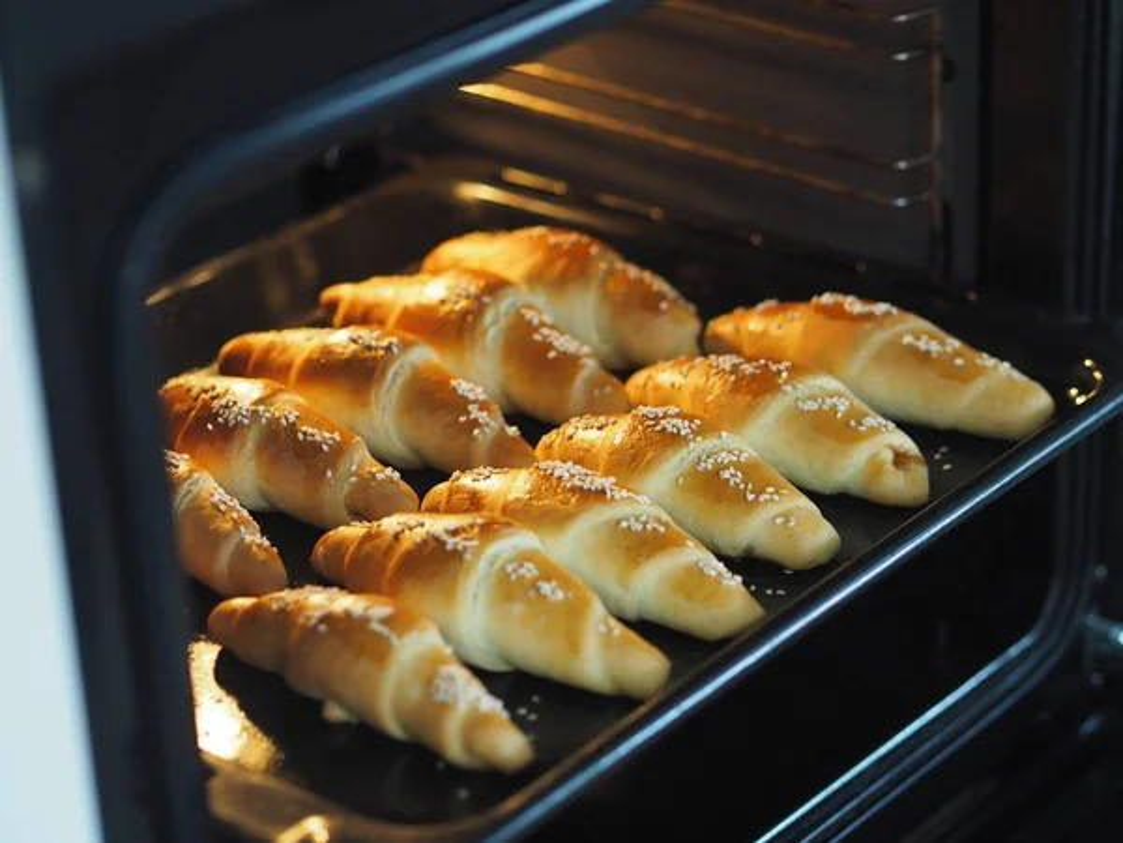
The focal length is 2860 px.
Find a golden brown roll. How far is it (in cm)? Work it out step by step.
Location: (889, 364)
Edge pixels: (714, 319), (1050, 413)
Size in the image = sqrt((1050 - 714)**2 + (413 - 319)**2) = 349 px
Actual size ~ 12.2 cm
Depth = focal length * actual size / size in the image = 2860 * 12.2 / 349 = 100.0 cm
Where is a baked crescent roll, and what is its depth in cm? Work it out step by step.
Location: (493, 600)
Edge pixels: (335, 529), (665, 675)
Size in the image = sqrt((665 - 335)**2 + (675 - 529)**2) = 361 px
Actual size ~ 10.9 cm
Depth = focal length * actual size / size in the image = 2860 * 10.9 / 361 = 86.4 cm
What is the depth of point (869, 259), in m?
1.07
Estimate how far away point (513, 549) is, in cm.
87.0
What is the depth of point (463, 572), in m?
0.86
